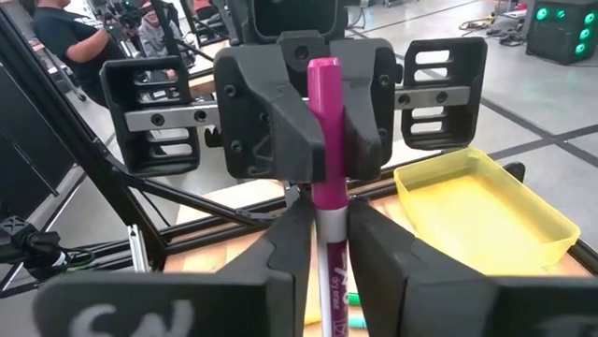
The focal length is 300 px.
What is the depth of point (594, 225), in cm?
149.0
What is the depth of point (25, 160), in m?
2.422
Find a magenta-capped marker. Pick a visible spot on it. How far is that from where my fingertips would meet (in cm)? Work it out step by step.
Where the fingertips would meet: at (327, 218), depth: about 10.9 cm
Magenta-capped marker: at (324, 74), depth: about 9.8 cm
Ahead = object depth - fingertip depth = 9.8 - 10.9 = -1.1 cm
Right of the fingertips: about -0.2 cm
Down from the fingertips: about -4.8 cm
Distance = sqrt(ahead^2 + right^2 + down^2) = sqrt((-1.1)^2 + (-0.2)^2 + (-4.8)^2) = 4.9 cm
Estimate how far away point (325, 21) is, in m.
0.177
